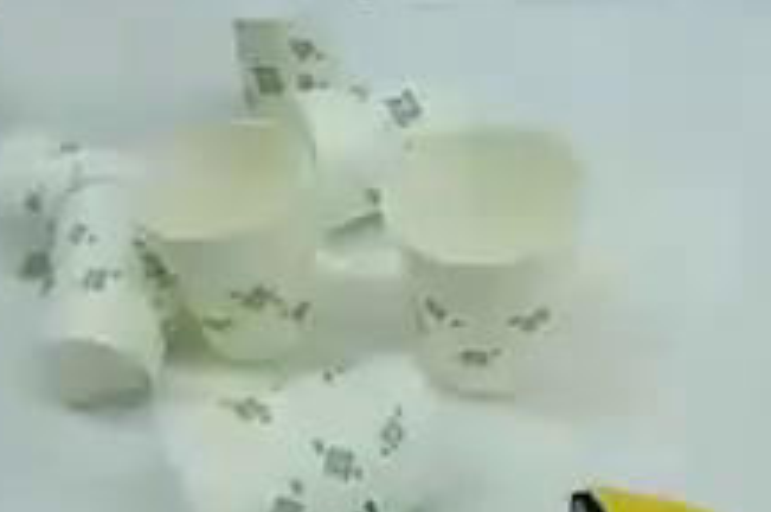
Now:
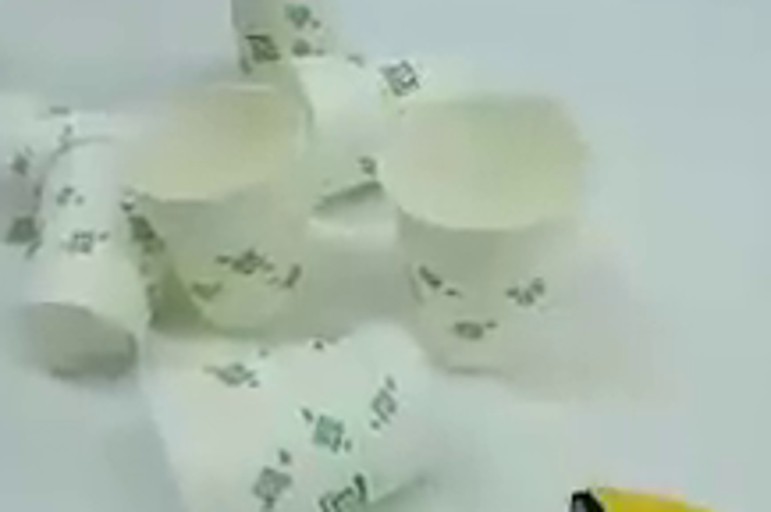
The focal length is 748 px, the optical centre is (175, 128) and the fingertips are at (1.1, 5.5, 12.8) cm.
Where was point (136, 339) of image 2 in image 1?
[150, 374]
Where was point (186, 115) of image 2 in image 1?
[194, 154]
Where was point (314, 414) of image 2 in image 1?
[325, 445]
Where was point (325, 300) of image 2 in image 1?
[333, 332]
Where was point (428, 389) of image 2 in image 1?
[435, 416]
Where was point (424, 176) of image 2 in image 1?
[428, 212]
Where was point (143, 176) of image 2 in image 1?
[153, 214]
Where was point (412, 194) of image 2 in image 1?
[416, 230]
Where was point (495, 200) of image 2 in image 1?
[497, 235]
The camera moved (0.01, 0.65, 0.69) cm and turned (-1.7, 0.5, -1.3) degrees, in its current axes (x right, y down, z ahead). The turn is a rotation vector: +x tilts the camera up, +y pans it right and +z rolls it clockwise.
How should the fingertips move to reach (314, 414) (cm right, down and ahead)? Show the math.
Same point in image 1: (325, 445)
Lens distortion: too large to triangulate
Estimated depth: about 20.0 cm
Right of the camera: about 4.0 cm
Down from the camera: about 8.1 cm
From the fingertips = (right, down, depth) - fingertips = (4.0, 8.1, 20.0) - (1.1, 5.5, 12.8) = (2.9, 2.6, 7.2) cm
Between the fingers? no
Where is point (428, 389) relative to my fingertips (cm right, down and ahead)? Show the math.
Same point in image 1: (435, 416)
Lens distortion: too large to triangulate
Estimated depth: about 21.0 cm
Right of the camera: about 7.7 cm
Down from the camera: about 8.0 cm
From the fingertips = (right, down, depth) - fingertips = (7.7, 8.0, 21.0) - (1.1, 5.5, 12.8) = (6.6, 2.5, 8.2) cm
Between the fingers? no
